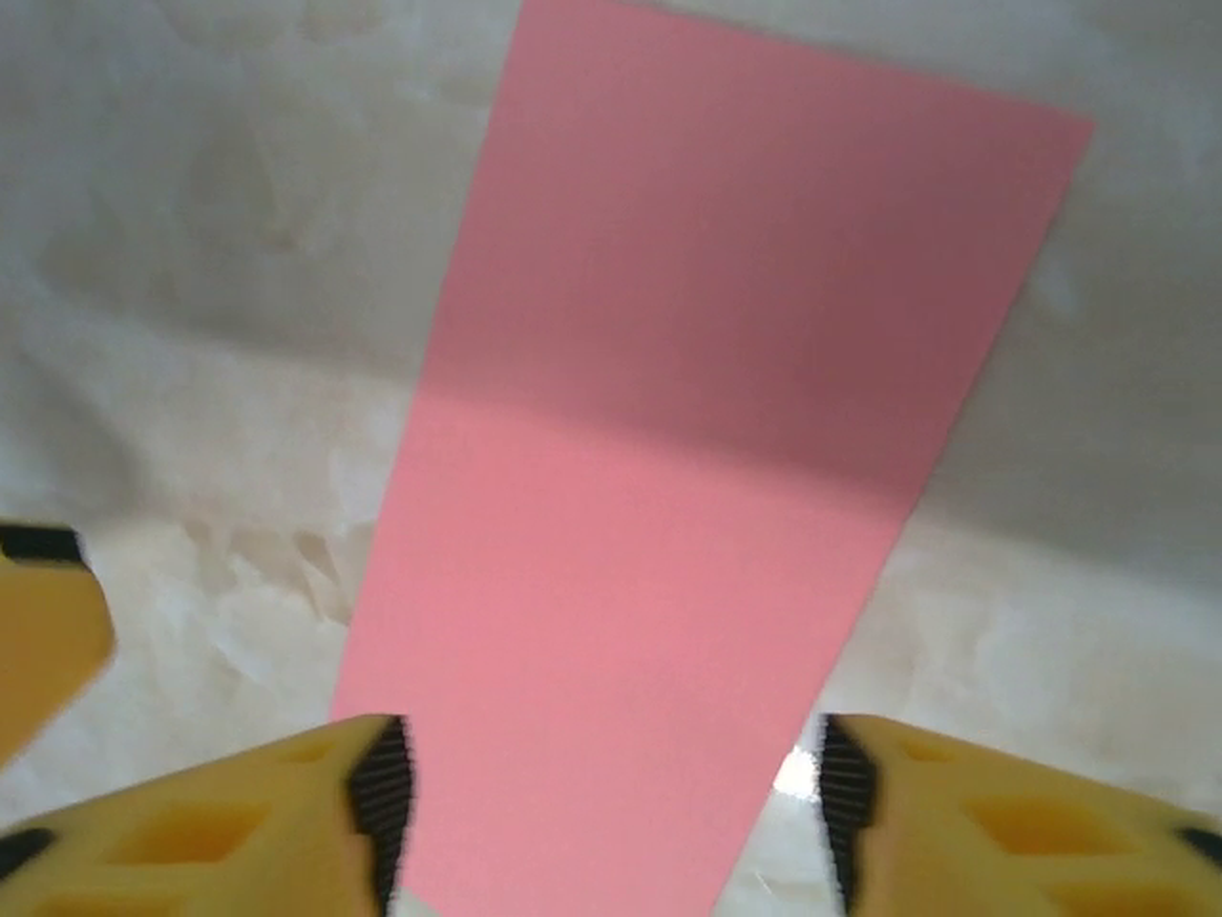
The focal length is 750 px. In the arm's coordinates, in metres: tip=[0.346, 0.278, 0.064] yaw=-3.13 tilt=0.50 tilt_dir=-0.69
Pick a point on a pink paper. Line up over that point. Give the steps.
Pink paper: pixel (745, 253)
Going straight down, the gripper lands at: (723, 617)
Offset right in the picture ≈ 0.004 m
Offset up in the picture ≈ 0.067 m
Picture right, in the arm's axes = (cos(yaw), sin(yaw)) = (cos(-3.13), sin(-3.13)) = (-1.000, -0.012)
Picture up, in the arm's axes = (-sin(yaw), cos(yaw)) = (0.012, -1.000)
Move = offset right * picture right + offset up * picture up = 0.004 * (-1.000, -0.012) + 0.067 * (0.012, -1.000) = (-0.003, -0.067) m
Target = tip + move = (0.346, 0.278) + (-0.003, -0.067) = (0.343, 0.211) m
Length of the move = sqrt((-0.003)^2 + (-0.067)^2) = 0.067 m
Lined up before the move (within 0.02 m)? 0.067 >= 0.02, so no
